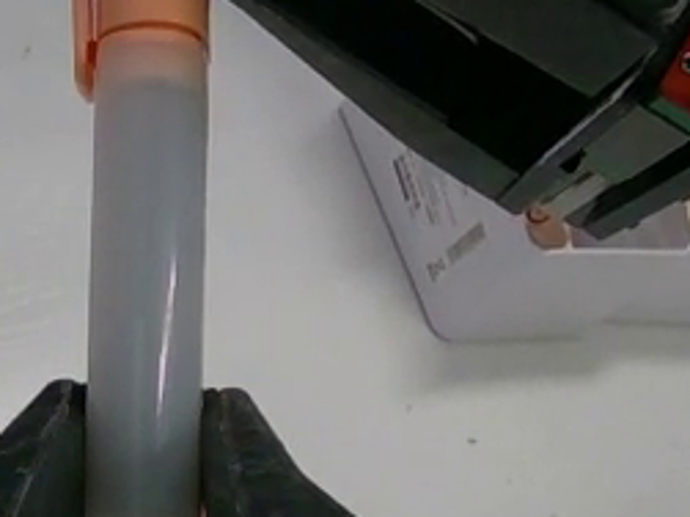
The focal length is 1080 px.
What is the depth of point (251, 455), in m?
0.11
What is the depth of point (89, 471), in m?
0.11
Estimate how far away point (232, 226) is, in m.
0.46
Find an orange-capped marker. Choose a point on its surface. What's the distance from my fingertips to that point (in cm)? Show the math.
Where the fingertips would meet: at (147, 405), depth ~ 14.9 cm
Orange-capped marker: at (147, 303), depth ~ 13.1 cm
Forward = object depth - fingertip depth = 13.1 - 14.9 = -1.8 cm
Right of the fingertips ~ 0.1 cm
Down from the fingertips ~ -1.4 cm
Distance = sqrt(forward**2 + right**2 + down**2) = sqrt((-1.8)**2 + 0.1**2 + (-1.4)**2) = 2.3 cm
